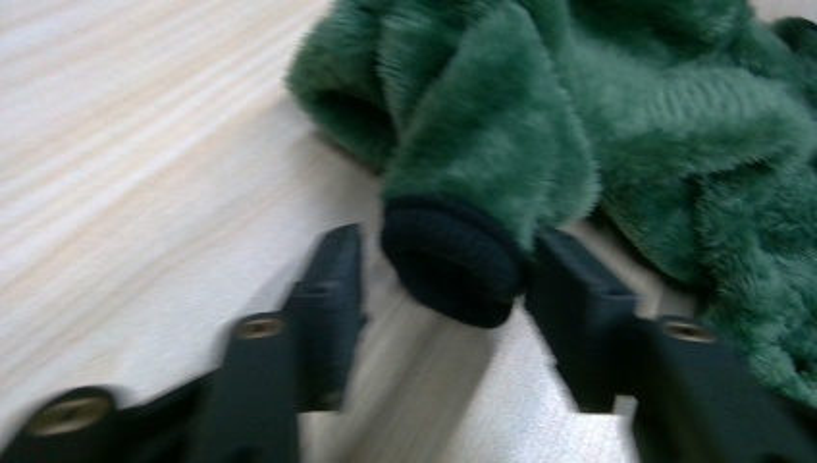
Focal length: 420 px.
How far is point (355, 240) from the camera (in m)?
0.091
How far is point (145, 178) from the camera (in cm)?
12.1
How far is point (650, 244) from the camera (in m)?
0.129
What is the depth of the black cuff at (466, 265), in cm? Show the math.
Actual size ≈ 3.2 cm
Endpoints: (383, 223), (519, 292)
Size in pixels = √((519 - 383)² + (292 - 223)²) = 153 px
Distance = focal length · actual size / size in pixels = 420 · 3.2 / 153 = 8.8 cm
